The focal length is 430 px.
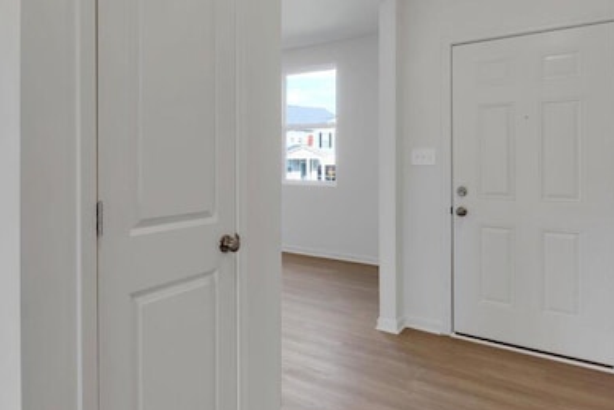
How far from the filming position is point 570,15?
112 inches

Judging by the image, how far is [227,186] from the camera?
1.66m

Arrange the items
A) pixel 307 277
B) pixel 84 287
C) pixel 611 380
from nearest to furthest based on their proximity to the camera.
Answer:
pixel 84 287
pixel 611 380
pixel 307 277

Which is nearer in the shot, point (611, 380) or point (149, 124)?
point (149, 124)

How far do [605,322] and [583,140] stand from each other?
3.61 ft

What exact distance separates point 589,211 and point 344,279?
2.48 meters

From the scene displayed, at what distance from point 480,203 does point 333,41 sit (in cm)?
324

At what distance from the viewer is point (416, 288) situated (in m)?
3.47

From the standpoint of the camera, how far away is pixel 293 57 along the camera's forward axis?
19.3ft

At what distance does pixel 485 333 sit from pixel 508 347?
153mm

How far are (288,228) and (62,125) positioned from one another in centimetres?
514

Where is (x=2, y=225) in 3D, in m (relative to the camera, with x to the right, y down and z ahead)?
(-0.73, 0.05, 0.96)

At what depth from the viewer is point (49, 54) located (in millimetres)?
986

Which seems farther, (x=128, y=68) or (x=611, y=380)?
(x=611, y=380)

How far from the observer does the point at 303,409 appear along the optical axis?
7.66 feet

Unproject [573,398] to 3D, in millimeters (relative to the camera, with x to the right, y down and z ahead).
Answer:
(1371, 992, 2614)

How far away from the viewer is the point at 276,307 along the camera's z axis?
2022mm

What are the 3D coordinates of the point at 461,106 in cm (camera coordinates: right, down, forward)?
(107, -71, 321)

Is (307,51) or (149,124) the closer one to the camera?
(149,124)

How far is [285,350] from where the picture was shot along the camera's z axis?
3.03 meters

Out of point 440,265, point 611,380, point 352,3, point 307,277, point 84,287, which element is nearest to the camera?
point 84,287

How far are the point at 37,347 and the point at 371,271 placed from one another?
4.46 m

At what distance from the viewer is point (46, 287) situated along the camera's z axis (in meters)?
1.04
